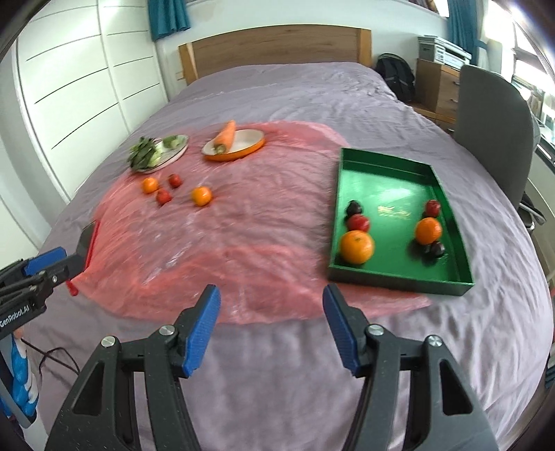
The range from the camera to the spot at (411, 307) is 20.8 cm.
The distance from the spot at (106, 268) to the spot at (411, 307) is 47.7 cm.
Comparing the spot at (349, 246) and the spot at (263, 66), the smaller distance from the camera belongs to the spot at (349, 246).
